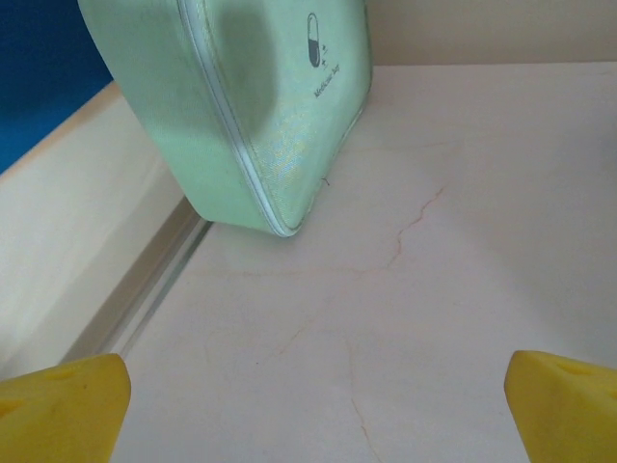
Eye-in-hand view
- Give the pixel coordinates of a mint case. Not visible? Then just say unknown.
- column 242, row 96
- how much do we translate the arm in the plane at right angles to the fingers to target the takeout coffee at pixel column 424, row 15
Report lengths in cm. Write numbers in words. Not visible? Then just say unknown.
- unknown
